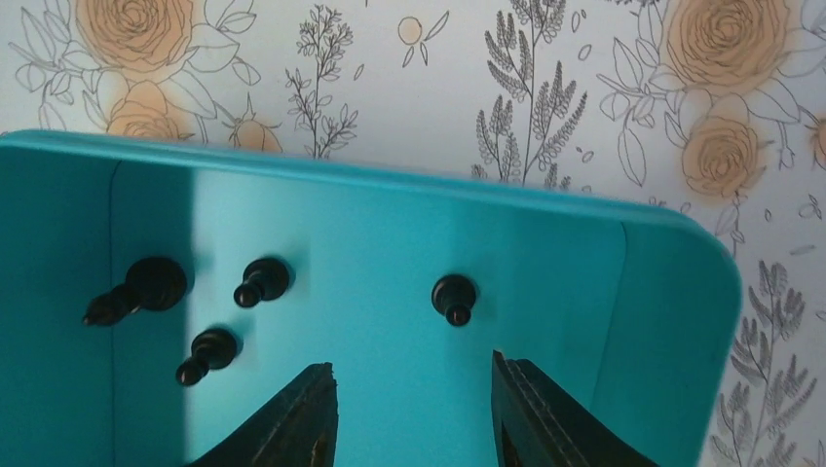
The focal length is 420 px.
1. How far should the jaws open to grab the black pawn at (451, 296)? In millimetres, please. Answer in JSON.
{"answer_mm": 15}
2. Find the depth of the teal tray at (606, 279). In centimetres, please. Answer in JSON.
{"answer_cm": 15.0}
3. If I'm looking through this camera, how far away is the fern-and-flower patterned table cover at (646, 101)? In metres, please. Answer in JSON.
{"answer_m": 0.140}
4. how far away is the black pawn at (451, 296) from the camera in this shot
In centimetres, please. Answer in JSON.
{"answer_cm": 14.2}
